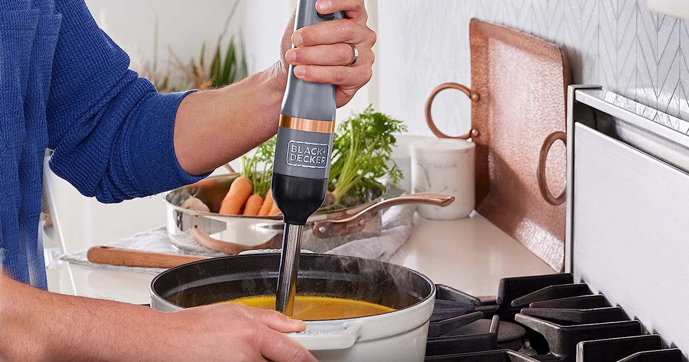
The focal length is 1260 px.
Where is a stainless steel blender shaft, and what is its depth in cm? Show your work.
Location: (289, 269)
Opposite edges: (283, 314), (293, 224)
Span in the image = √((293 − 283)² + (314 − 224)²) = 91 px
Real span ≈ 8.3 cm
Distance = focal length × real span / span in the image = 1260 × 8.3 / 91 = 114.9 cm
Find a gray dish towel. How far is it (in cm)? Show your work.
Location: (341, 246)
Opposite edges: (60, 257), (410, 232)
Span in the image = √((410 − 60)² + (257 − 232)²) = 351 px
Real span ≈ 47.5 cm
Distance = focal length × real span / span in the image = 1260 × 47.5 / 351 = 170.5 cm
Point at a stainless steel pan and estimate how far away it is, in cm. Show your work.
Location: (273, 225)
Opposite edges: (167, 221), (452, 199)
Span in the image = √((452 − 167)² + (221 − 199)²) = 286 px
Real span ≈ 37.6 cm
Distance = focal length × real span / span in the image = 1260 × 37.6 / 286 = 165.7 cm
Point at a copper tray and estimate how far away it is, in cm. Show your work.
Location: (517, 134)
Opposite edges: (502, 27), (550, 265)
Span in the image = √((550 − 502)² + (265 − 27)²) = 243 px
Real span ≈ 33.2 cm
Distance = focal length × real span / span in the image = 1260 × 33.2 / 243 = 172.1 cm
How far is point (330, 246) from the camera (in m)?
1.658
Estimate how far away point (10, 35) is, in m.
1.253
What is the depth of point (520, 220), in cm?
173.0
